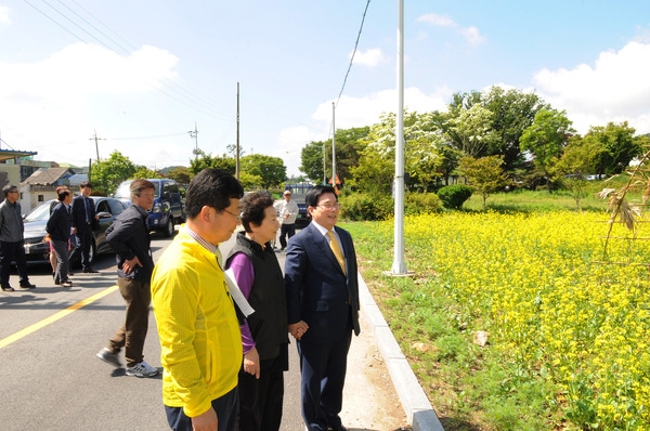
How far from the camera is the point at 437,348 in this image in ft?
15.5

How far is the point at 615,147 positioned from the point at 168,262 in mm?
48001

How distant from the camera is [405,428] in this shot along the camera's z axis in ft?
11.2

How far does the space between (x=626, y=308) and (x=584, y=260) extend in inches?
132

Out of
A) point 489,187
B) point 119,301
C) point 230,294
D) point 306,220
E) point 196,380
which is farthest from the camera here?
point 489,187

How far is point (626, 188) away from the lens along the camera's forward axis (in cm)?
295

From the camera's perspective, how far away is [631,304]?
5754 millimetres

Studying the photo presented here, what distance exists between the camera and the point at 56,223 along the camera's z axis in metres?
8.08

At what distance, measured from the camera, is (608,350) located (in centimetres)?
407

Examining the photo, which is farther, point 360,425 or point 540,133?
point 540,133

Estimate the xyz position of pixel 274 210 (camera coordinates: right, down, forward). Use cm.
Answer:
(-33, -3, 290)

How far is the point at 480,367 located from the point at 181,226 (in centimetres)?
339

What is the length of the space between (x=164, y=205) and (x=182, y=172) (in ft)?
182

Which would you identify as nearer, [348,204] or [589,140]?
[348,204]

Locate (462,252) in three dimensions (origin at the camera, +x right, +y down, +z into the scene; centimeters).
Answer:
(268, 73, 866)

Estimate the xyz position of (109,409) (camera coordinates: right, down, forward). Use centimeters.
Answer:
(-174, 157, 358)

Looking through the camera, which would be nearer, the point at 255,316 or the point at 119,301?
the point at 255,316

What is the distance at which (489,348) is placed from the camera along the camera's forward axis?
4672 millimetres

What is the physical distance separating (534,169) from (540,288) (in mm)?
42065

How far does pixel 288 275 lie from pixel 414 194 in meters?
22.6

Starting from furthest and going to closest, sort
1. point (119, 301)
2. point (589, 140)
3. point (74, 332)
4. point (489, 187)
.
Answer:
1. point (589, 140)
2. point (489, 187)
3. point (119, 301)
4. point (74, 332)

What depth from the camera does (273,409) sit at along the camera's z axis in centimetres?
273

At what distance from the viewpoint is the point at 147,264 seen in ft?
13.7
